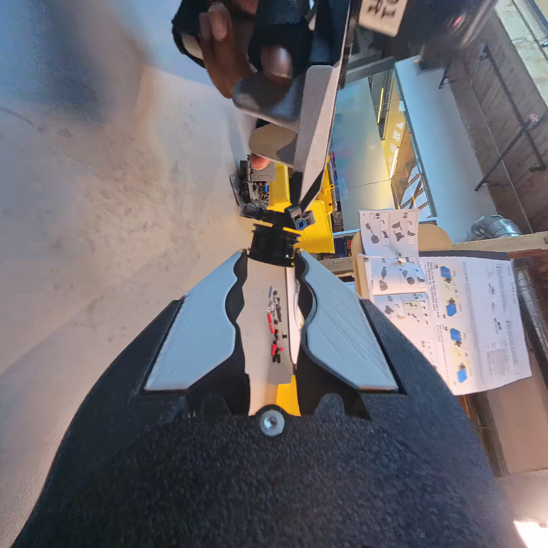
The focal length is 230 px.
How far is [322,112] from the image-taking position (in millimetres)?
117

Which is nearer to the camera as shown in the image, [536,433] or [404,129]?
[536,433]

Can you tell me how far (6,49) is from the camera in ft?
0.302

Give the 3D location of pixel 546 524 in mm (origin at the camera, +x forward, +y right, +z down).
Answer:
(394, 466, 429)

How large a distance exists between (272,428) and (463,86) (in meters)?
6.485

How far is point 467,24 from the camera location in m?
0.143

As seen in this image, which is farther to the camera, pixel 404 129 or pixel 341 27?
pixel 404 129

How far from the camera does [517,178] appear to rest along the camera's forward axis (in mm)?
3407

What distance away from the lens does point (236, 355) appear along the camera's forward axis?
0.235ft

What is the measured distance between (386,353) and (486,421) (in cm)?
475.7

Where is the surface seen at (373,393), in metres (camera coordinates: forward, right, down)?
(0.062, 0.027, 0.032)

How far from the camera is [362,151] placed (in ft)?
15.351

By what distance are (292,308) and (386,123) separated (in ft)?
19.257

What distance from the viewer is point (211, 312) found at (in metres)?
0.087

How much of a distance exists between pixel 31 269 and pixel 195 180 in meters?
0.146

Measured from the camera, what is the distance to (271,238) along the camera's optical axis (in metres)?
0.131

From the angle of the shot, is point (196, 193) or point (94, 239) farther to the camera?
point (196, 193)

